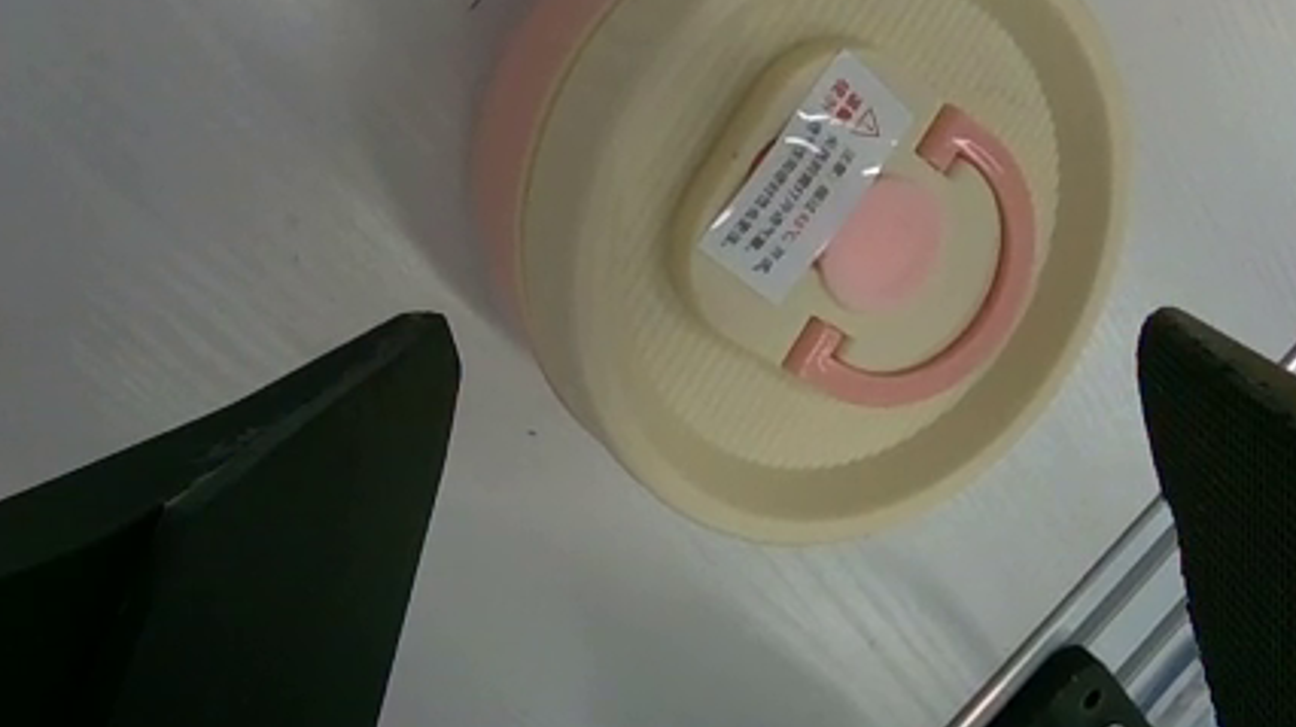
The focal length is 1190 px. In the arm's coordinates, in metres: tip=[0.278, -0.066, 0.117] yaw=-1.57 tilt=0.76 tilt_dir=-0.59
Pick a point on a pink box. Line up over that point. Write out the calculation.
Pink box: pixel (813, 253)
Spot straight below the gripper: (654, 246)
Offset right in the image ≈ 0.027 m
Offset up in the image ≈ -0.004 m
Image right, in the arm's axes = (cos(yaw), sin(yaw)) = (cos(-1.57), sin(-1.57)) = (0.001, -1.000)
Image up, in the arm's axes = (-sin(yaw), cos(yaw)) = (1.000, 0.001)
Move = offset right × image right + offset up × image up = 0.027 × (0.001, -1.000) + (-0.004) × (1.000, 0.001) = (-0.004, -0.027) m
Goal = tip + move = (0.278, -0.066) + (-0.004, -0.027) = (0.274, -0.093) m
Distance to move = √((-0.004)² + (-0.027)²) = 0.027 m
Already lined up (within 0.02 m)? 0.027 ≥ 0.02, so no
